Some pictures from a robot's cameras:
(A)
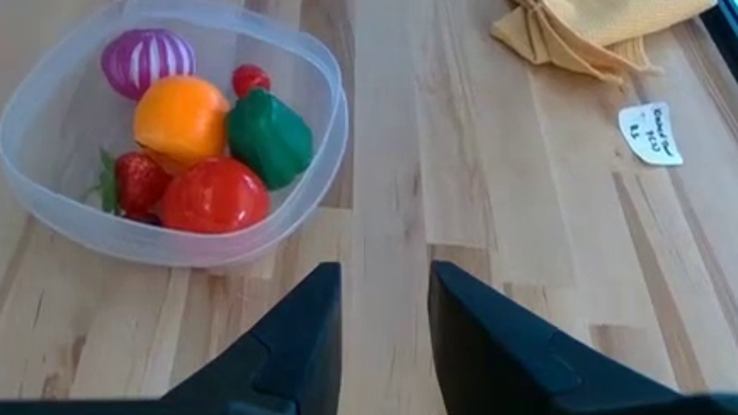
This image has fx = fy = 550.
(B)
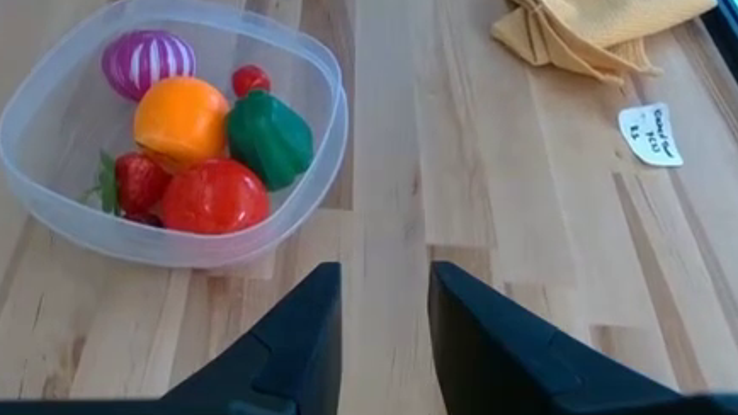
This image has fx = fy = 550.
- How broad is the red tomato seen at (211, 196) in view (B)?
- about 1.5 inches
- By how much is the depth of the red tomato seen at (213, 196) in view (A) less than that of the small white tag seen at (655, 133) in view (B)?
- 5.0 inches
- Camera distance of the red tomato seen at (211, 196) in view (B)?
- about 10.9 inches
